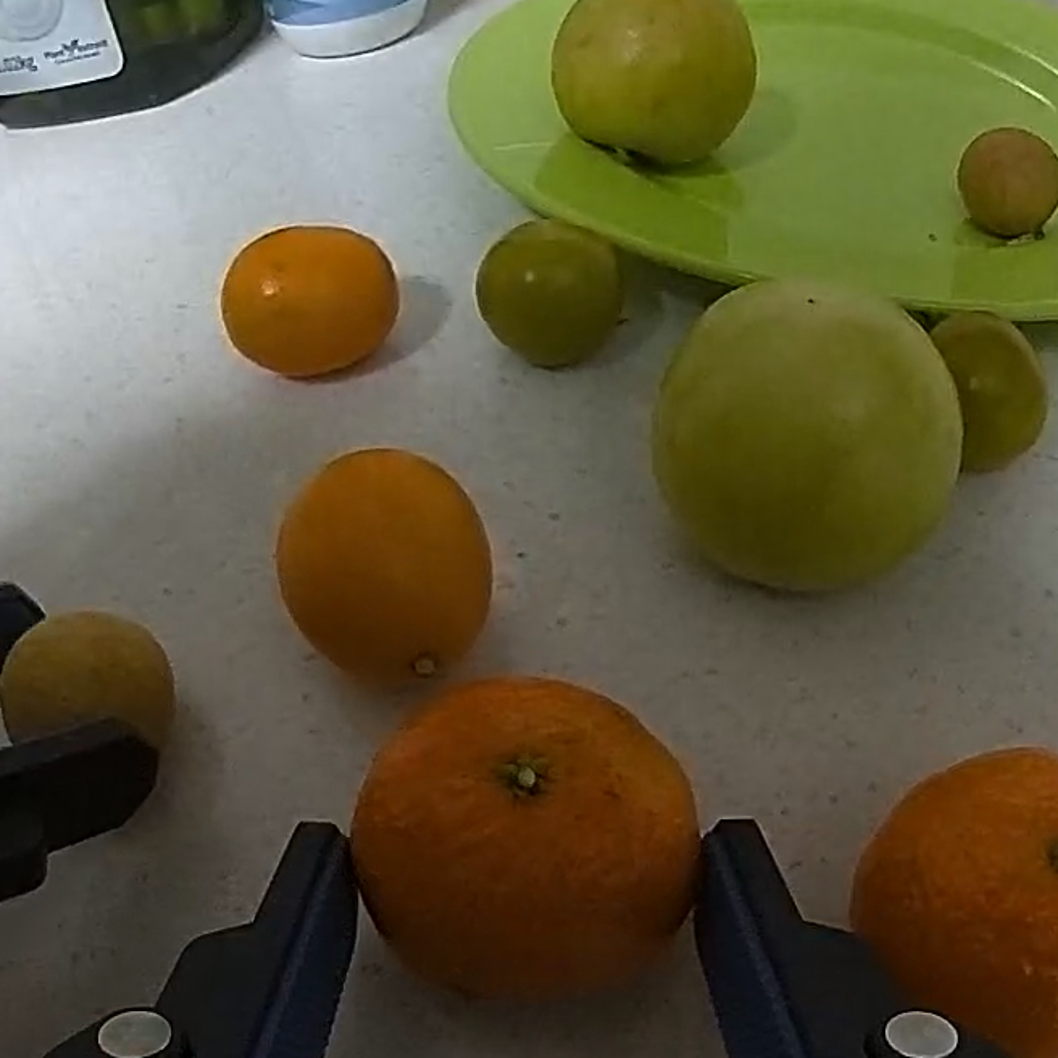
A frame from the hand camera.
Width-wise, the big green fruit at pixel (x=810, y=405) comes in at 4.7 cm.
